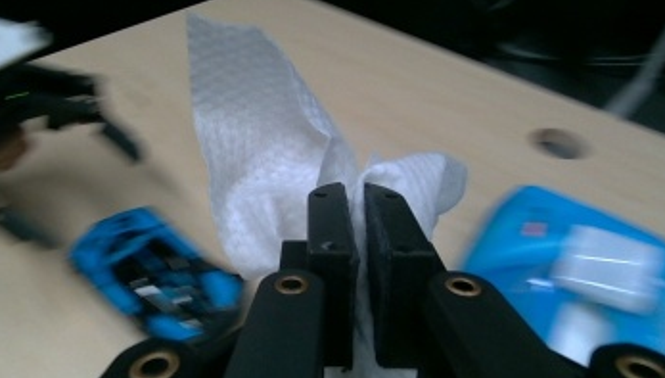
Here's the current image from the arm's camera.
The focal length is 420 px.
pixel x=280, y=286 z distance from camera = 67mm
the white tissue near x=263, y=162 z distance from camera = 133mm
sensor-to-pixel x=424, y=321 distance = 69mm
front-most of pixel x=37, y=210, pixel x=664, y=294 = pixel x=664, y=294
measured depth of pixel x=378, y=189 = 97mm
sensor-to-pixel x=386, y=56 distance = 533mm
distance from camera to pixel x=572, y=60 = 1778mm
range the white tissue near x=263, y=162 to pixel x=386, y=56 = 440mm
